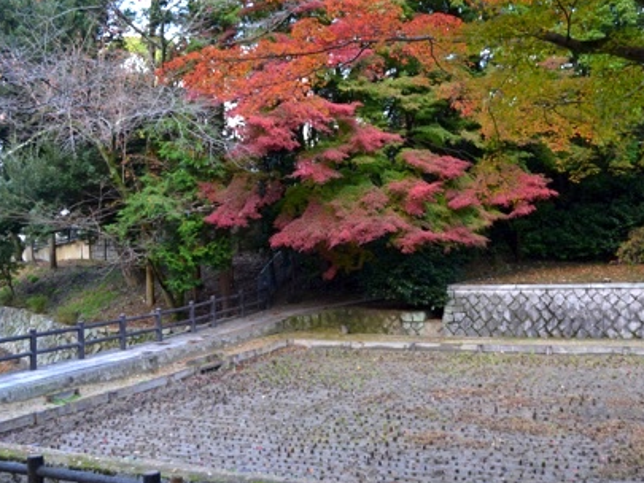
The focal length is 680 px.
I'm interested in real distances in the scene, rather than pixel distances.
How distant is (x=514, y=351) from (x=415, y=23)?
7.82 meters

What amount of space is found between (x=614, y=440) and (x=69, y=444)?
6462 millimetres

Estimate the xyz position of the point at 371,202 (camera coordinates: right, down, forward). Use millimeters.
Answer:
(1127, -885, 15280)

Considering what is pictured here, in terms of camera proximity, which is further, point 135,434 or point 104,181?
point 104,181

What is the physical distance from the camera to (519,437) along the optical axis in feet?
24.9

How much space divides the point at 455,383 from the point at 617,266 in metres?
10.8

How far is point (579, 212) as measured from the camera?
2102cm

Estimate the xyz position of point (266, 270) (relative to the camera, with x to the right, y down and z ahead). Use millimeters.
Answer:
(-1696, 905, 21162)

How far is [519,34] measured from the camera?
18.0 ft

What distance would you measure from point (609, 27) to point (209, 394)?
14290mm

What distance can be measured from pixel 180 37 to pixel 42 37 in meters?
3.53

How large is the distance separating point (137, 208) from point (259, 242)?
12.0ft

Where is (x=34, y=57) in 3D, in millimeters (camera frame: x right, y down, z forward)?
(-6802, -4373, 16632)

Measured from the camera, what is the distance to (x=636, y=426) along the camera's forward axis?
772 cm

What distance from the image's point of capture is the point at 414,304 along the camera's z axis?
17695mm

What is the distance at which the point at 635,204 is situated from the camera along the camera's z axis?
2058 centimetres

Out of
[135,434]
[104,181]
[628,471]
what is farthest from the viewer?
[104,181]

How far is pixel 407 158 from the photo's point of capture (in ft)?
52.3

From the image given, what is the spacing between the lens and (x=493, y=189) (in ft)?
54.6

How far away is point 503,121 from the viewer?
23.7ft

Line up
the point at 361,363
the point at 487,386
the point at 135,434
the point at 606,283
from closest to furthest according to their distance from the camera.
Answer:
the point at 135,434 → the point at 487,386 → the point at 361,363 → the point at 606,283

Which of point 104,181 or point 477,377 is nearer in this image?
point 477,377

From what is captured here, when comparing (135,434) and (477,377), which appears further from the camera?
(477,377)
